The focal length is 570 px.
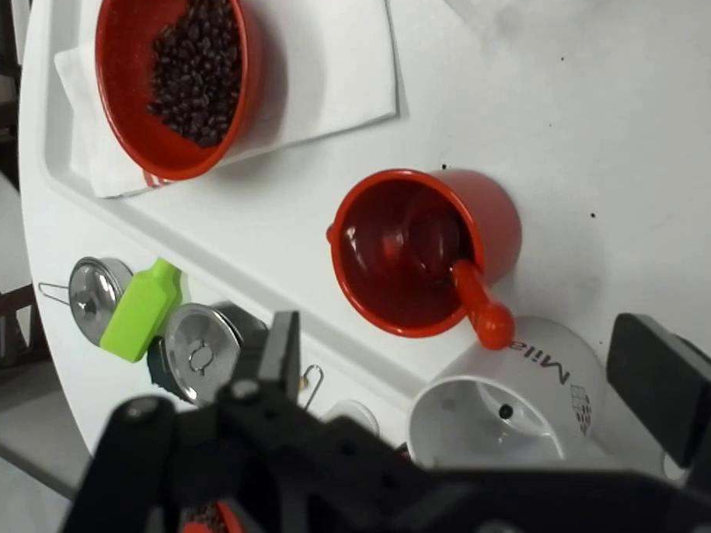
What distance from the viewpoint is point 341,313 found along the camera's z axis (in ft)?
1.420

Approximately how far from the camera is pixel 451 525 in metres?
0.074

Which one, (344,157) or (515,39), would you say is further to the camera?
(344,157)

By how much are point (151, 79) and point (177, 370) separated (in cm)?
24.3

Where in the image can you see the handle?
[480,304]

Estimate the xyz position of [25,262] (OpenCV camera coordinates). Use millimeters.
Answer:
(-819, -10, 1399)

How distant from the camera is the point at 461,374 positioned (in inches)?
10.97

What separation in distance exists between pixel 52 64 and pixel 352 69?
333mm

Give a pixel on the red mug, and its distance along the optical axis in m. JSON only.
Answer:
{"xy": [500, 216], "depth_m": 0.312}

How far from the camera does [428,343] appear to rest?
1.292 feet

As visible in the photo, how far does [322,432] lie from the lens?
9.6cm

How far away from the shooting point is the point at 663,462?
1.069 ft

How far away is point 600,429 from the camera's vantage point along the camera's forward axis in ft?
1.121

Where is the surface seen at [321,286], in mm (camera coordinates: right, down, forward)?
(-26, 15, 437)

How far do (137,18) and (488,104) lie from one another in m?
0.281

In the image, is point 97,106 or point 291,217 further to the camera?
point 97,106

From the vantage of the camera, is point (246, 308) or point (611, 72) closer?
point (611, 72)

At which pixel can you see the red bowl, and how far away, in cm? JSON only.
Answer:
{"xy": [120, 83], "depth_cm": 44.7}

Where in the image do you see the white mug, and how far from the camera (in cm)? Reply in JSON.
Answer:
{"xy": [538, 363], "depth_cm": 29.2}

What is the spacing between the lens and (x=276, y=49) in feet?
1.323

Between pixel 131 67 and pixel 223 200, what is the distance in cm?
12.5
